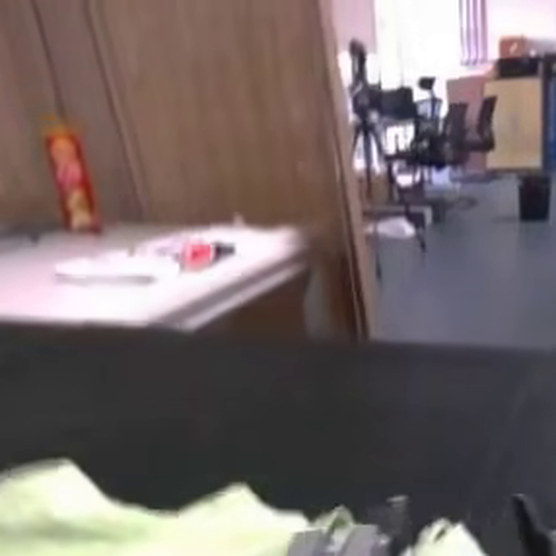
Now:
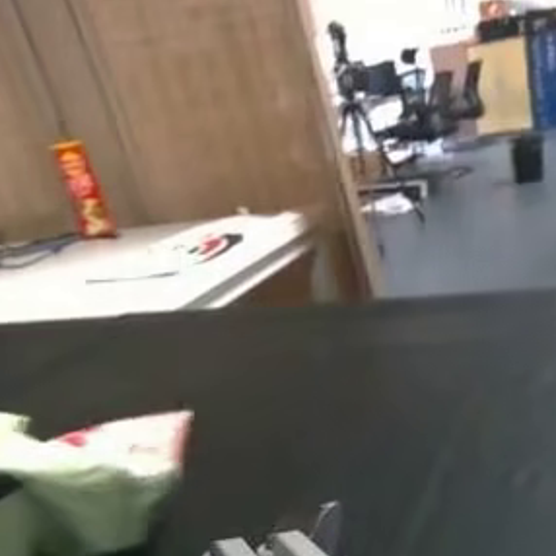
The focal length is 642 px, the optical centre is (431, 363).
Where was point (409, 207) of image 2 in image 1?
[412, 232]
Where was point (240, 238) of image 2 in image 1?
[231, 249]
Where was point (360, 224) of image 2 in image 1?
[361, 245]
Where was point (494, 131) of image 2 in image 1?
[504, 166]
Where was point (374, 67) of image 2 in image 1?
[391, 91]
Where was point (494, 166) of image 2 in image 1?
[501, 201]
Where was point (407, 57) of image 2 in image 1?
[424, 84]
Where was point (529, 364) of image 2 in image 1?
[551, 447]
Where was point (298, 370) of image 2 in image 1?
[272, 419]
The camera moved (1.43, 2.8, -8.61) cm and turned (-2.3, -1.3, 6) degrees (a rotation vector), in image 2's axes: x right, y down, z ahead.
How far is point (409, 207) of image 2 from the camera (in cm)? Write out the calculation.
Same point in image 1: (412, 232)
Lens distortion: small
With the camera's turn undone = (412, 232) rotated by (2.3, 1.3, -6) degrees = (411, 207)
Shift in x = 411 - 409 = 2 px, too small to triangulate
Estimated depth ≈ 489.1 cm
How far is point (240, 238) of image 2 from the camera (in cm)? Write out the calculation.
Same point in image 1: (231, 249)
Lens distortion: small
With the camera's turn undone = (231, 249) rotated by (2.3, 1.3, -6) degrees = (233, 244)
Shift in x = 233 - 240 = -7 px, too small to triangulate
Estimated depth ≈ 109.3 cm
